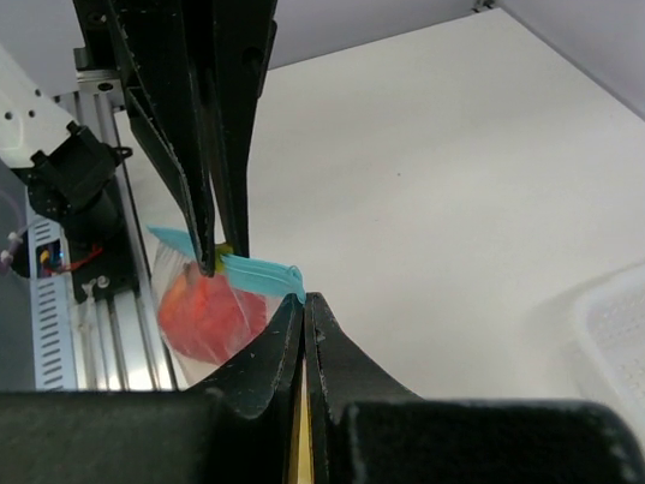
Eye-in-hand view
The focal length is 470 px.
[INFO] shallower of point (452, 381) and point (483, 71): point (452, 381)
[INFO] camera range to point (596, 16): 711 millimeters
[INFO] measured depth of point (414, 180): 614 millimeters
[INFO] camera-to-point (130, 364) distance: 474 millimeters
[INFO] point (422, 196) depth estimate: 598 millimeters
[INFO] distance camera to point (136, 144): 669 millimeters
